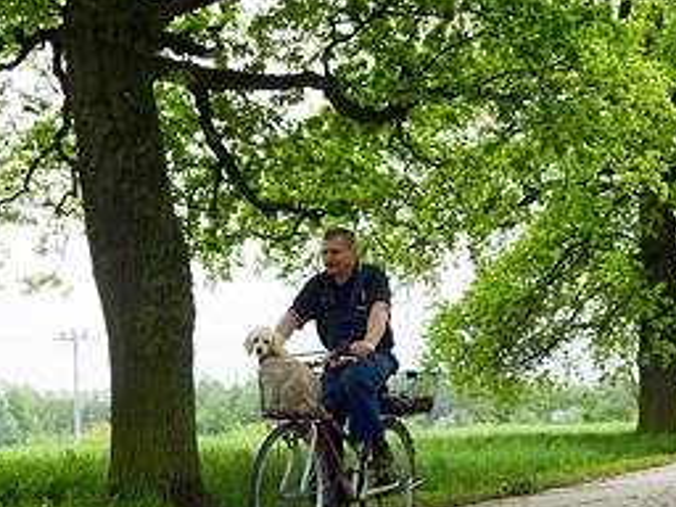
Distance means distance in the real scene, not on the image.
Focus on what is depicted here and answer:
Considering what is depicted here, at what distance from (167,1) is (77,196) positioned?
657 centimetres

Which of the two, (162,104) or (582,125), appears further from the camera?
(162,104)

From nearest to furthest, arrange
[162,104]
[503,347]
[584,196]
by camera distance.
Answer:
[162,104] → [584,196] → [503,347]

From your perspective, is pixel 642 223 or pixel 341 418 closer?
pixel 341 418

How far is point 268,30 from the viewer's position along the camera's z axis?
12087 millimetres

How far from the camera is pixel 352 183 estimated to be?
1340cm

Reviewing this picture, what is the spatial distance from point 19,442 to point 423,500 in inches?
645

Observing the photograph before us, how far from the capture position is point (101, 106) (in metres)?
8.40

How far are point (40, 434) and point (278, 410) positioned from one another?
21819mm

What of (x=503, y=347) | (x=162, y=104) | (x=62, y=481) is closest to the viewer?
(x=62, y=481)

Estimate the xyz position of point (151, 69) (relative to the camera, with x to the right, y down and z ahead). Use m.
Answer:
(-1.53, -1.50, 8.71)

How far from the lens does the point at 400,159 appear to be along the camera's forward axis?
1361 cm

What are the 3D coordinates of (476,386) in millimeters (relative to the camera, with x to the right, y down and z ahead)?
(3046, 2934, 22641)

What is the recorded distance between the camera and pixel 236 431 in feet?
51.0

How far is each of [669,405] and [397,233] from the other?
10.4 m

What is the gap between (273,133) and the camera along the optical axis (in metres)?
12.9

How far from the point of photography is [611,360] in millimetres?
23078

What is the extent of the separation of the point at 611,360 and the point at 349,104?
14.2 m

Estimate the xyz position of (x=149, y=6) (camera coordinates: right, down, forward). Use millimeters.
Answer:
(-1519, -1978, 8575)

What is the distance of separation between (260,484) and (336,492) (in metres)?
0.80

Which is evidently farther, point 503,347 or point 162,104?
point 503,347

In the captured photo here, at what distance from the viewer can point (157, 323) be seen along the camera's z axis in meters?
8.21

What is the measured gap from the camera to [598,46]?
12600 mm
